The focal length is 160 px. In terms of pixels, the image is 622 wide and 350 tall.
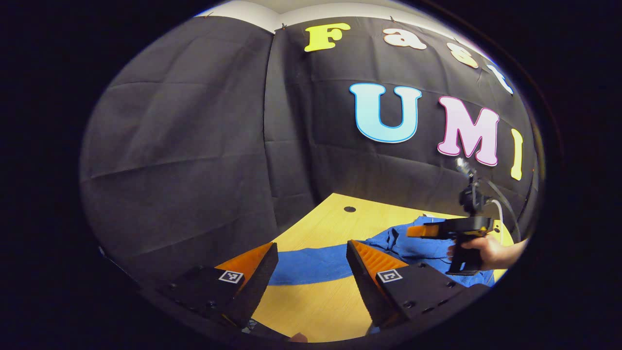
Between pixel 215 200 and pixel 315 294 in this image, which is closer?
pixel 315 294

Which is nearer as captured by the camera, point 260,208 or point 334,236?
point 334,236

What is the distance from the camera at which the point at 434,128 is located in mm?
501

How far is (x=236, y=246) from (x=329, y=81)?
110.9 centimetres

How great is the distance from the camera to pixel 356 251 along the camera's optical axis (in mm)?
120

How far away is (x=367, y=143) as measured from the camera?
0.689 metres

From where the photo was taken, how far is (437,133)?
50.1 centimetres

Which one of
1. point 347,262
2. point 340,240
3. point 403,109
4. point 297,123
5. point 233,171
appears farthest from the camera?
point 297,123

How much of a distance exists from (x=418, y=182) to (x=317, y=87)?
0.747m

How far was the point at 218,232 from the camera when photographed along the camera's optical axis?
62.2 centimetres

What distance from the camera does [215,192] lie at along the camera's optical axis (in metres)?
0.620

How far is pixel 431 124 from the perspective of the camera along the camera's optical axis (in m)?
0.502

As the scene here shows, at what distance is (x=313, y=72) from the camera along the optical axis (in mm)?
664

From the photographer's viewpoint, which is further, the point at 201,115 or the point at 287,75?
the point at 287,75

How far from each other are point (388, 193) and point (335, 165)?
33.1 centimetres

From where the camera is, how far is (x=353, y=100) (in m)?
0.644

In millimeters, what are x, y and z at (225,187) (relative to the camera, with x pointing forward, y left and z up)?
(662, 409, -49)

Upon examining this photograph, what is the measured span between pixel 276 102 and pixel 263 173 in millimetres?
463

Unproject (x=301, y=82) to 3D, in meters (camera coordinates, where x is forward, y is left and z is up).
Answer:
(0.722, 0.058, 0.610)

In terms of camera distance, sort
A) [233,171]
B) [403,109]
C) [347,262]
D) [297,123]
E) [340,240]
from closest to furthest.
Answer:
[347,262] → [340,240] → [403,109] → [233,171] → [297,123]

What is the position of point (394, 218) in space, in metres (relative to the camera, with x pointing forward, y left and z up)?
(0.571, -0.353, -0.195)

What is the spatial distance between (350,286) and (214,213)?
2.141 ft

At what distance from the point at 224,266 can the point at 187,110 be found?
70.0 cm
